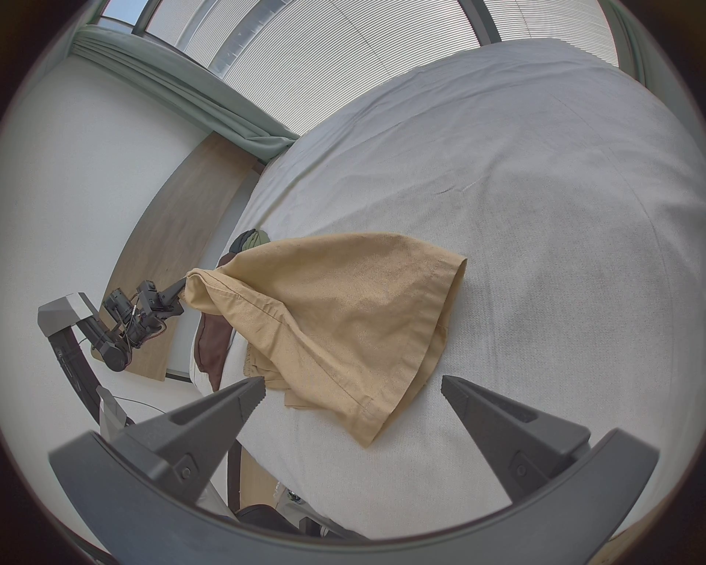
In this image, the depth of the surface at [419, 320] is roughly 16 cm.
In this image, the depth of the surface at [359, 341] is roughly 19 cm.
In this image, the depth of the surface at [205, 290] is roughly 29 cm.
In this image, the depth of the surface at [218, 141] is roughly 92 cm.
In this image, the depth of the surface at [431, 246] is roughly 17 cm.
